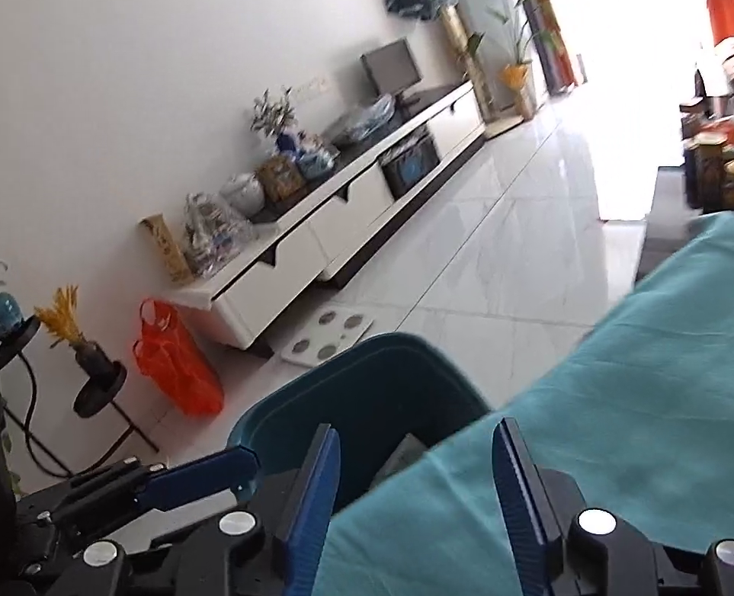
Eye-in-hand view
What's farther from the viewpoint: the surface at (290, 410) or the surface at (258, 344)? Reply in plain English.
Probably the surface at (258, 344).
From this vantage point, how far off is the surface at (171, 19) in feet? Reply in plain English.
I'd estimate 5.4 feet.
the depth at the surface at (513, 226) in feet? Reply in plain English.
Somewhere near 6.2 feet.
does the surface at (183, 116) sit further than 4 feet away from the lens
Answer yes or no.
Yes.
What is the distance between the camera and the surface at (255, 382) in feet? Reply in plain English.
The depth is 5.7 feet.
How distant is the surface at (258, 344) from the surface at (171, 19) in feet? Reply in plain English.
Just about 4.8 feet.
